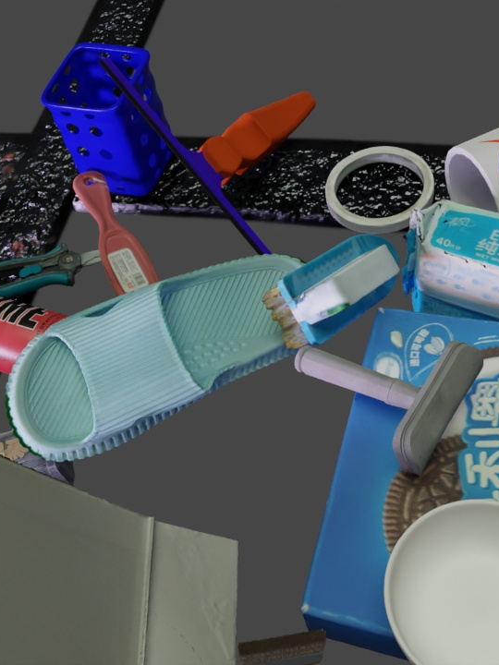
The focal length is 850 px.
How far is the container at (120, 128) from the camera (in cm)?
80.4
